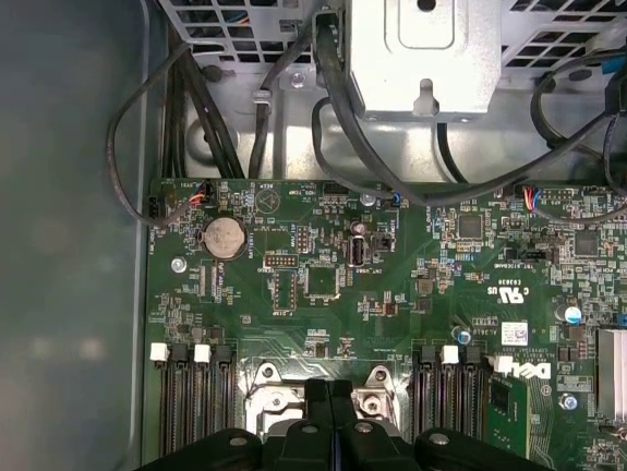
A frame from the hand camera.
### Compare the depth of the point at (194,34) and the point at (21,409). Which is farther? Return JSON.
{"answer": "point at (194,34)"}

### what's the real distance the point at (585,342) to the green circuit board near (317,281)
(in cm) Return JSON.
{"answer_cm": 13.6}

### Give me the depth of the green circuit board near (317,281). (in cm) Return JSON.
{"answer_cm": 21.7}

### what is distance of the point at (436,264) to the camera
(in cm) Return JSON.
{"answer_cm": 21.7}

